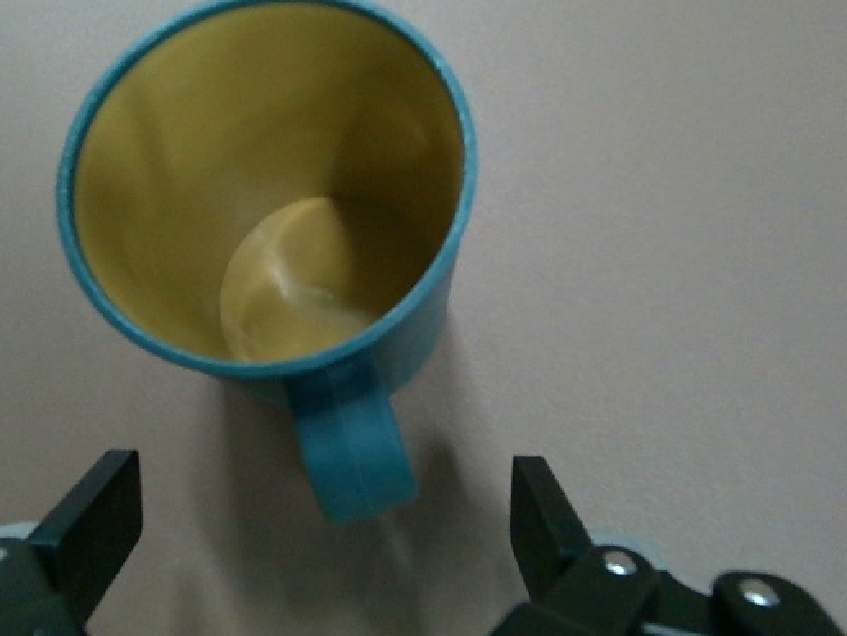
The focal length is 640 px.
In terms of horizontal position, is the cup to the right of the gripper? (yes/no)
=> no
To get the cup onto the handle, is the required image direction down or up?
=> down
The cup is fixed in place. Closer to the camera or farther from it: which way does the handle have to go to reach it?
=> farther
